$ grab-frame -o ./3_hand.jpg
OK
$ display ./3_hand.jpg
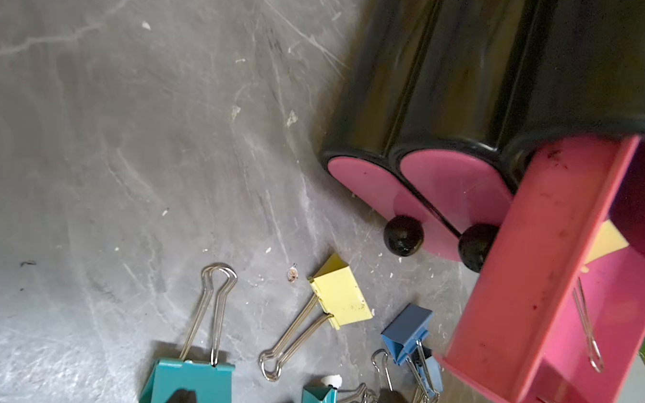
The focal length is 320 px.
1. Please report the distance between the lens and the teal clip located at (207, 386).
About 7.1 inches
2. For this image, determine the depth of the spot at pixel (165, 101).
About 6.7 inches
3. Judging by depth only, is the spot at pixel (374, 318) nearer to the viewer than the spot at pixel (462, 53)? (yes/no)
No
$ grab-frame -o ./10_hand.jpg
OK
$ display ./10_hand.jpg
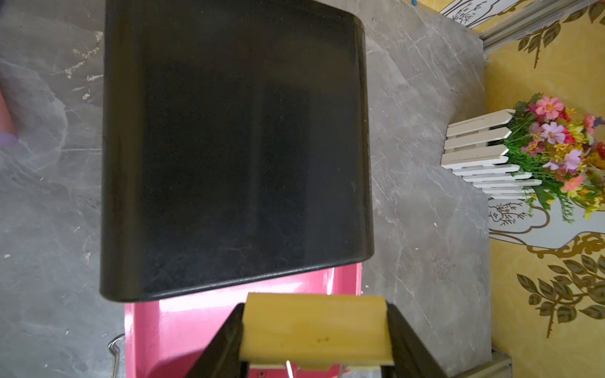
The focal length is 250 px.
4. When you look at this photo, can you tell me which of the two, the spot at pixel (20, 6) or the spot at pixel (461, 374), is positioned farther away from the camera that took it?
The spot at pixel (461, 374)
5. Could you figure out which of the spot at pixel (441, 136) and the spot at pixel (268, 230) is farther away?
The spot at pixel (441, 136)
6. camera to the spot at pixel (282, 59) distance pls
About 6.7 inches
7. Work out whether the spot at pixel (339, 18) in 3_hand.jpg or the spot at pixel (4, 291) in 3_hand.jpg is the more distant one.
The spot at pixel (339, 18) in 3_hand.jpg
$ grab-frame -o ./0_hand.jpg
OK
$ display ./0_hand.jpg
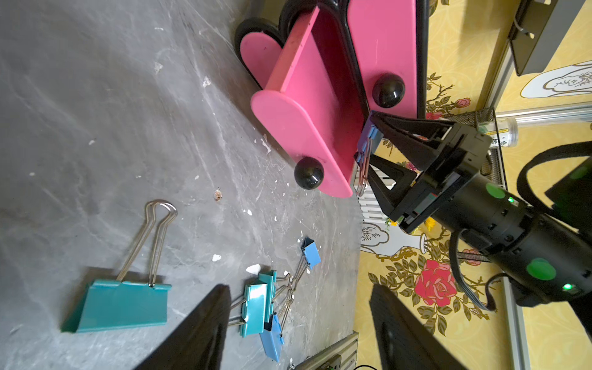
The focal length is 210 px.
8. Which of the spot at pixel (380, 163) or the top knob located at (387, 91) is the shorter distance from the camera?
The top knob located at (387, 91)
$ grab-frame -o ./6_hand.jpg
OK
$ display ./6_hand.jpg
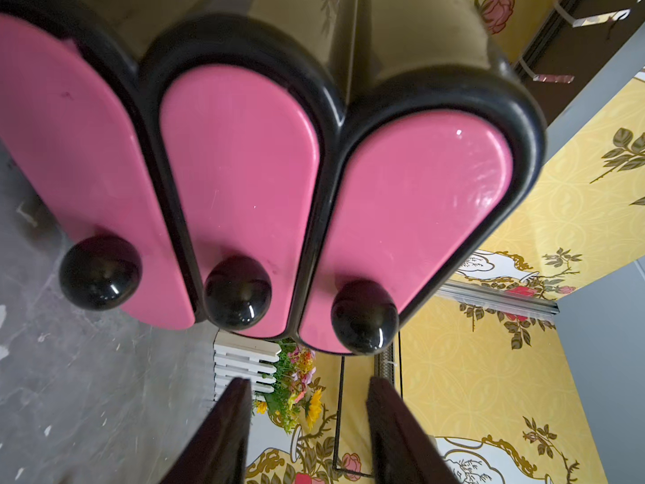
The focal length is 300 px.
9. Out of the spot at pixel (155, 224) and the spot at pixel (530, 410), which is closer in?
The spot at pixel (155, 224)
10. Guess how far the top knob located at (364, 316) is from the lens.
About 5.1 inches
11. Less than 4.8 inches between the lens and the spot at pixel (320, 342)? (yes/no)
No
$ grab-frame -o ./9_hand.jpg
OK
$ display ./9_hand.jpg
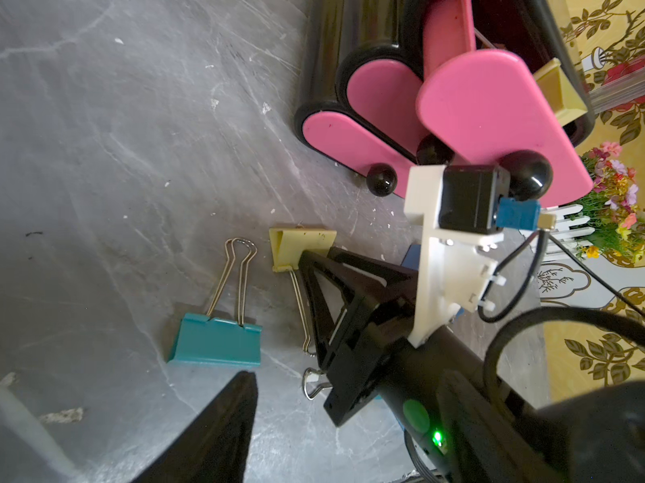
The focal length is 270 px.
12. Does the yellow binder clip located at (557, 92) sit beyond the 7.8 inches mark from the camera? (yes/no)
No
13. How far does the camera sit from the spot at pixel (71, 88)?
About 6.5 inches
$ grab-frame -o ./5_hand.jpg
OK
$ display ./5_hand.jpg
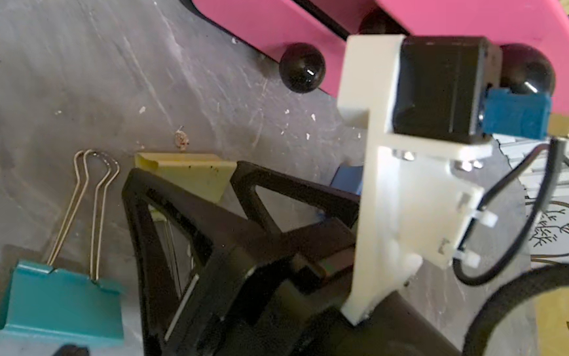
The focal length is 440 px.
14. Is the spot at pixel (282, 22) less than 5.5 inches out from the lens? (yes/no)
No
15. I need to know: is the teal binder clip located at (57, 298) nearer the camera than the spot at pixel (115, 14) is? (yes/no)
Yes
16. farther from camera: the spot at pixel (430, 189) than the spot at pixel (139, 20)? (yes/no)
No
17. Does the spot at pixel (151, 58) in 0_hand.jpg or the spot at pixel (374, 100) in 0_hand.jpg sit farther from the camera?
The spot at pixel (374, 100) in 0_hand.jpg
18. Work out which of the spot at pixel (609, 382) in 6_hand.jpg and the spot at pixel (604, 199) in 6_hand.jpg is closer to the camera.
The spot at pixel (604, 199) in 6_hand.jpg
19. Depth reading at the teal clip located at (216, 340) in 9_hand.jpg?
About 6.9 inches
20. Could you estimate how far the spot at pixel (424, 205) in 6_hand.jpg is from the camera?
About 3.8 inches
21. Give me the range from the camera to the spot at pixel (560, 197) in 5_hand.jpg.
About 30.5 inches
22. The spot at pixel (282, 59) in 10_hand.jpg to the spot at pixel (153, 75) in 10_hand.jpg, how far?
About 3.2 inches
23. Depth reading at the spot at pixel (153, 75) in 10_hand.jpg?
About 5.6 inches
